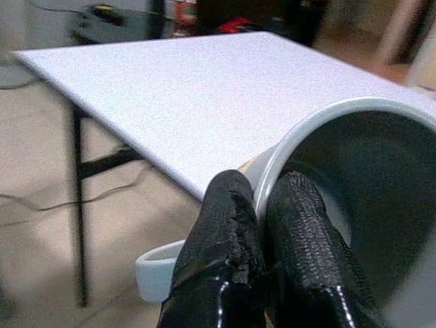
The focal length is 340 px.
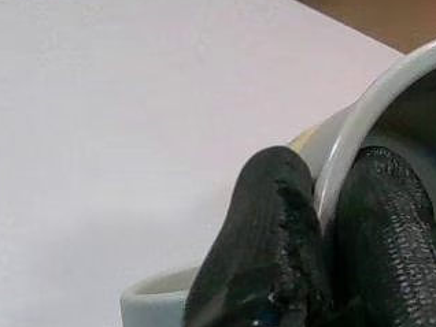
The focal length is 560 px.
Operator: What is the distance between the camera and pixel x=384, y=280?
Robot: 6cm
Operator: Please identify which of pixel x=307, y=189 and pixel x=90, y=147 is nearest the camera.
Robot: Pixel x=307, y=189
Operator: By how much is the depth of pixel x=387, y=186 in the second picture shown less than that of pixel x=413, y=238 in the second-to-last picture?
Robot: 4cm
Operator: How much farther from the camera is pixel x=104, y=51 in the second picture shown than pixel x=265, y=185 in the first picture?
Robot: 37cm
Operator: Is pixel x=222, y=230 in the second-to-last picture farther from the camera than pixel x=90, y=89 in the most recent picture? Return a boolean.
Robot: False
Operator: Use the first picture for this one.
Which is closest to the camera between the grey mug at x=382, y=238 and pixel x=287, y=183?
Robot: Pixel x=287, y=183
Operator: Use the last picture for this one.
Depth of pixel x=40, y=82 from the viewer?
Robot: 40cm
